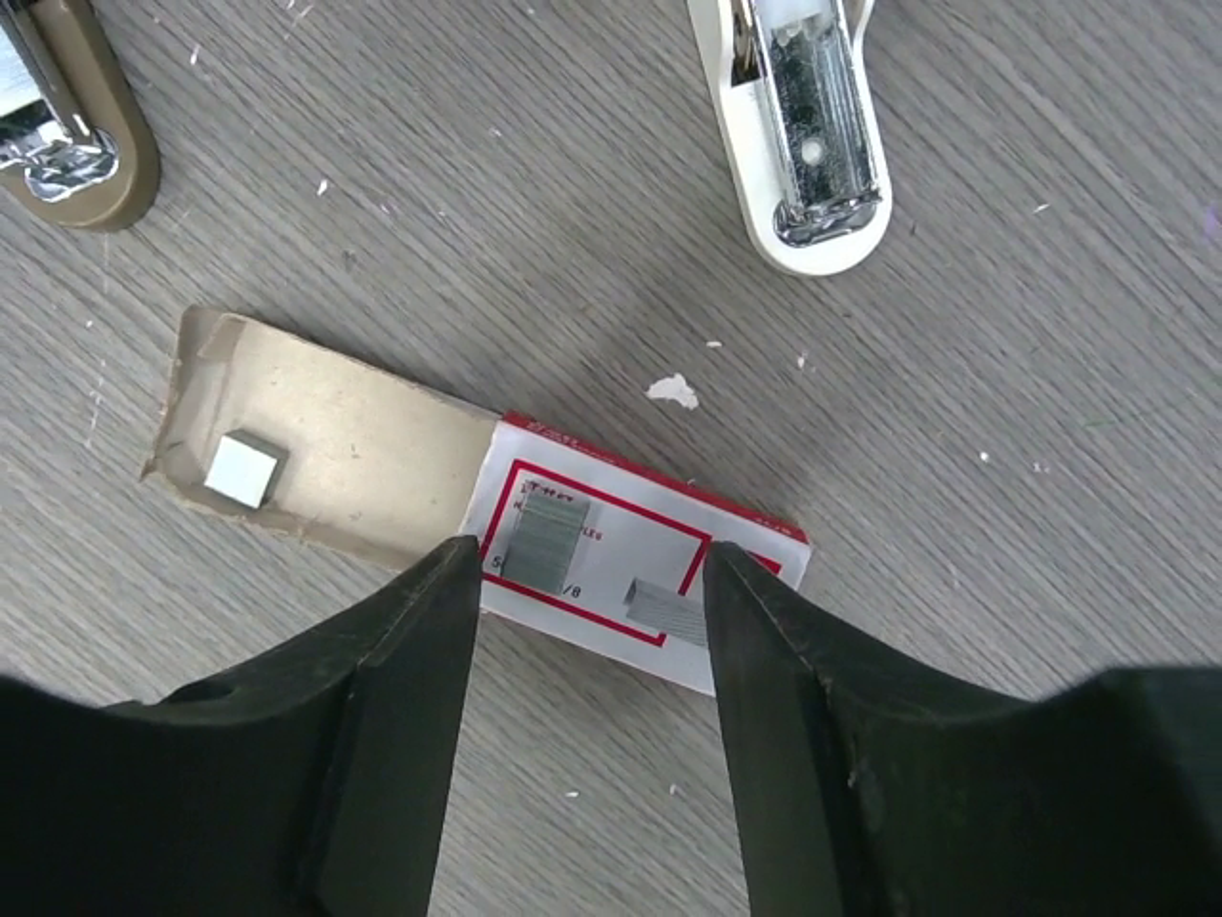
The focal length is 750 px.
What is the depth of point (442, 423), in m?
0.157
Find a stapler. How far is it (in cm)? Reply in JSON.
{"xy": [783, 62], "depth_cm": 13.4}
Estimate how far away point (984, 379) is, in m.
0.156
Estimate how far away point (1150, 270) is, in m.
0.151
